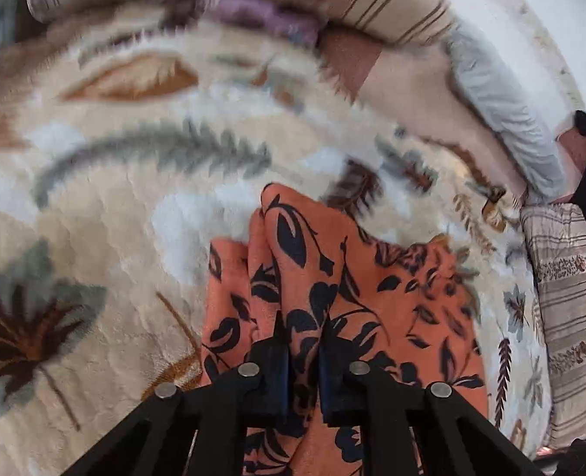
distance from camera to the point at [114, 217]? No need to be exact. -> Roughly 16 centimetres.
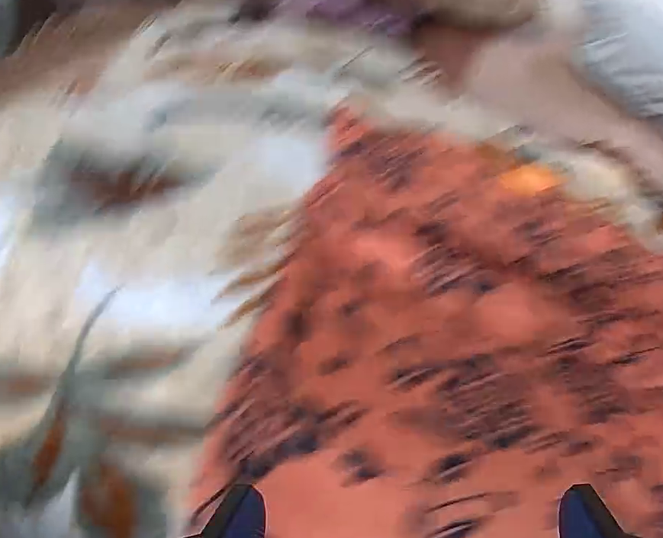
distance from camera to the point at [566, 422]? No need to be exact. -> Roughly 28 centimetres.
